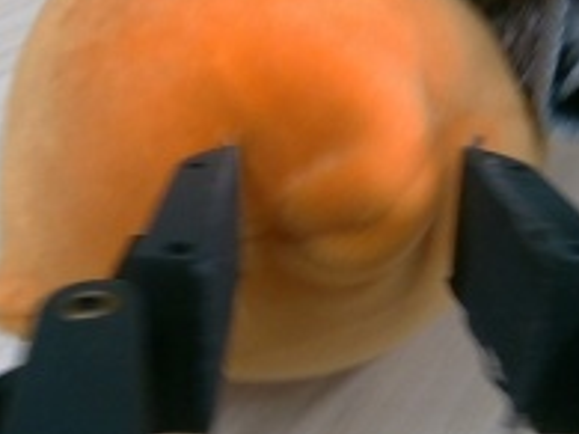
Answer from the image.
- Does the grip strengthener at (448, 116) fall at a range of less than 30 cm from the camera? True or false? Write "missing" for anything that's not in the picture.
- missing
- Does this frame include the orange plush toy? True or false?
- true
